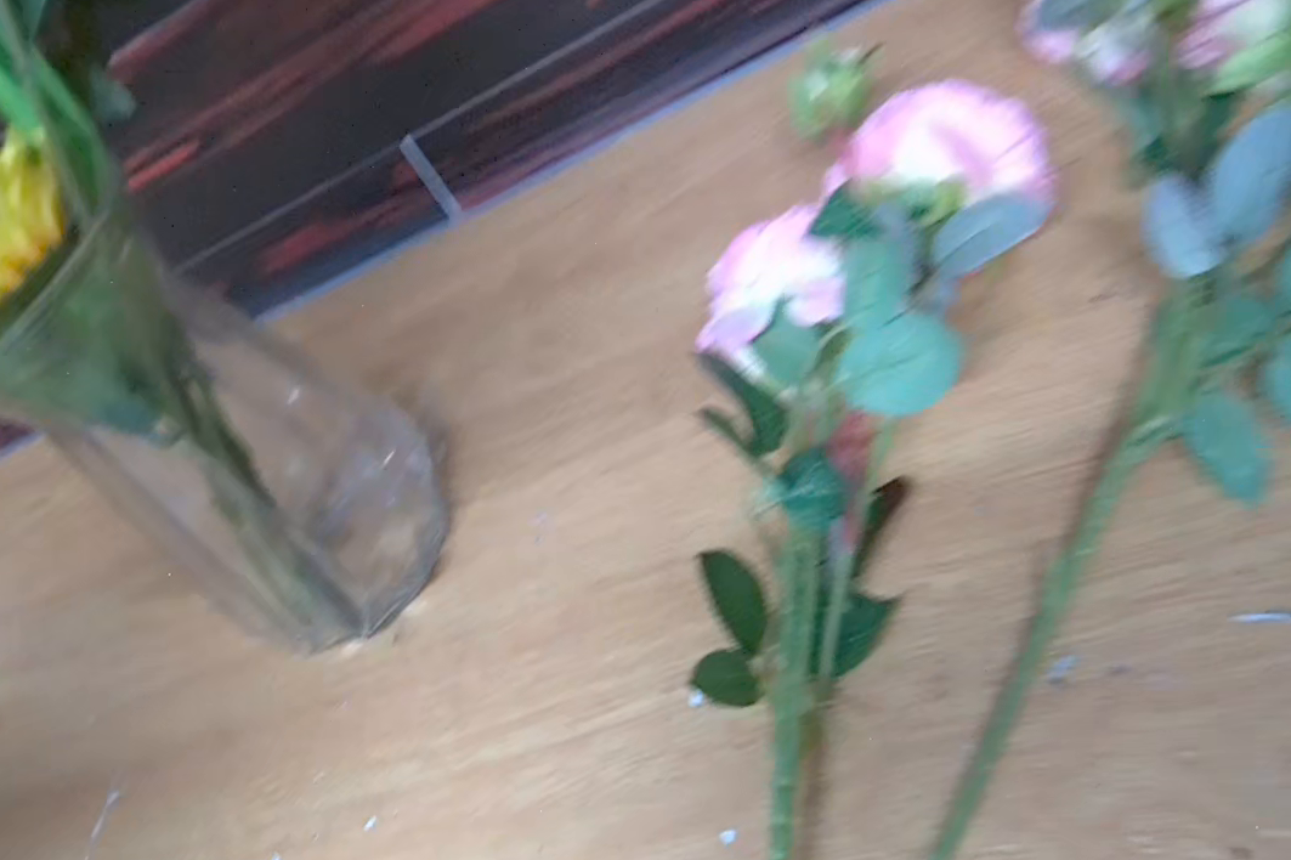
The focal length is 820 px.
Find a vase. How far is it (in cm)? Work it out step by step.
Pixel: (253, 462)
Opposite edges: (35, 282), (413, 595)
Size in the image = √((413 − 35)² + (595 − 282)²) = 491 px
Real size ≈ 17.7 cm
Depth = focal length × real size ÷ size in the image = 820 × 17.7 ÷ 491 = 29.6 cm
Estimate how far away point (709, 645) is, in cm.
29.2
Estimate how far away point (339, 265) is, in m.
0.557
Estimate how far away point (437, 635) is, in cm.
35.1
